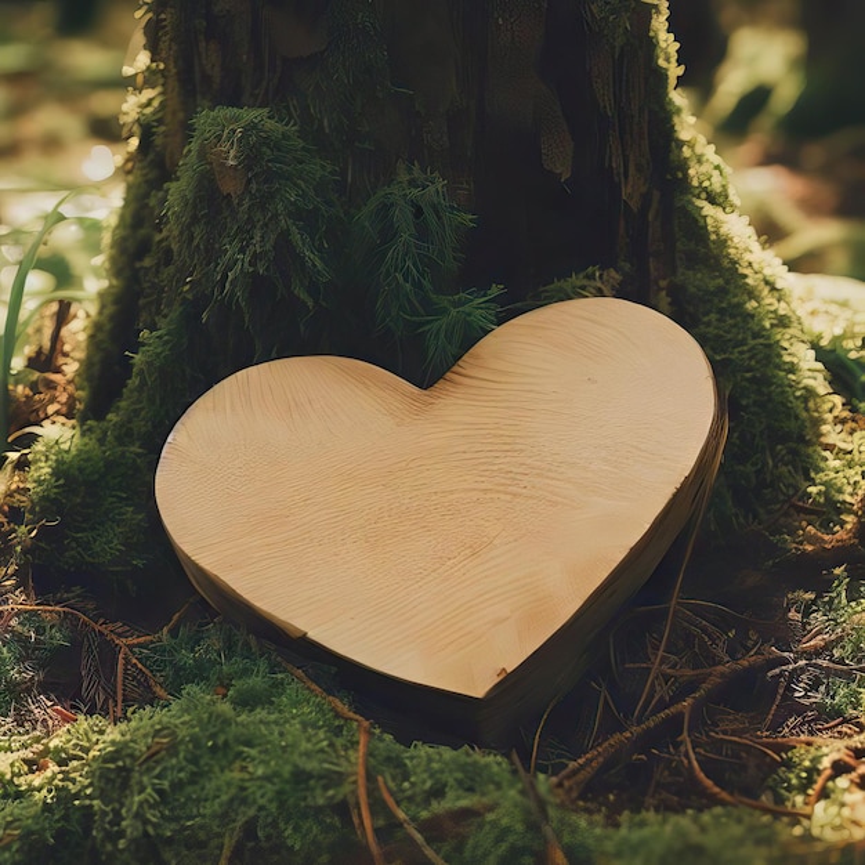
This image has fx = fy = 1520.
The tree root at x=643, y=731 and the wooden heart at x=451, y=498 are five inches apart.
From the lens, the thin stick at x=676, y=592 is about twenty-seven inches away.
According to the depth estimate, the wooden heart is twenty-five inches from the camera.
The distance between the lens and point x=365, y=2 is twenty-eight inches.
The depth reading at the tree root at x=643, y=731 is twenty-four inches.
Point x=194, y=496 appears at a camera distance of twenty-six inches.
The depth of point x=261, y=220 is twenty-eight inches.
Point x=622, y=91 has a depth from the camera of thirty inches.
